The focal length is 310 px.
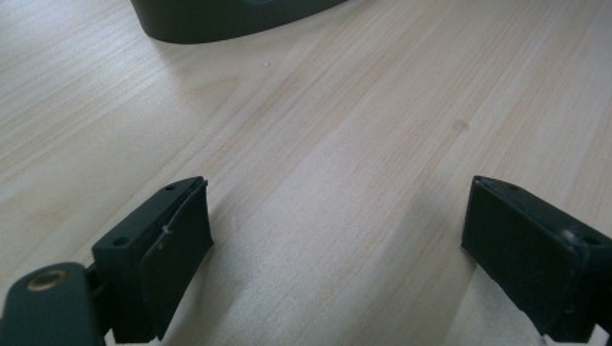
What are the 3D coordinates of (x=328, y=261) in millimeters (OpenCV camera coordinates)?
(7, 28, 100)

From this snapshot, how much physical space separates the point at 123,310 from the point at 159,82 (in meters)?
0.100

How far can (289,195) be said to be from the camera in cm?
11.0

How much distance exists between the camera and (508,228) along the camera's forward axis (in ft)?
0.241

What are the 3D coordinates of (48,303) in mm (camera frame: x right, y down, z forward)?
(-43, 22, 52)

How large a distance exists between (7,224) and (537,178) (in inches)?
7.29

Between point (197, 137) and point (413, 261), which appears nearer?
point (413, 261)

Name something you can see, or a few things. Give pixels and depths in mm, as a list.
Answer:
- bench (347, 130): 123 mm

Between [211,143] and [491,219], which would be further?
[211,143]

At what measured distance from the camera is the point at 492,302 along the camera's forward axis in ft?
0.311

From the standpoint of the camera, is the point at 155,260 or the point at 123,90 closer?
the point at 155,260

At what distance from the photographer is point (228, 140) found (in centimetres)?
12.0

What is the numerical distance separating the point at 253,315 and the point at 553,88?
0.500 feet

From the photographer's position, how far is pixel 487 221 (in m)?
0.080

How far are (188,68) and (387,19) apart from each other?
3.89 inches

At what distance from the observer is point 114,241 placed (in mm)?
60

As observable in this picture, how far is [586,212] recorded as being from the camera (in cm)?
10.8

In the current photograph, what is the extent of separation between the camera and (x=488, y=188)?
8.0 cm
